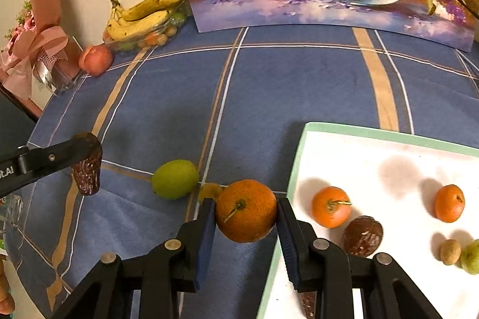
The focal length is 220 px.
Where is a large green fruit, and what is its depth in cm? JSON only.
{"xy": [175, 177], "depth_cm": 20.4}
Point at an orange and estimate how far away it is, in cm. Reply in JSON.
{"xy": [245, 208], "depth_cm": 10.6}
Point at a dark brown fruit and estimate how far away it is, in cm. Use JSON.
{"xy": [362, 236], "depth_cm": 14.0}
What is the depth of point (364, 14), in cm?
27.4
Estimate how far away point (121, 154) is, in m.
0.274
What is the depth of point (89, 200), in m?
0.250
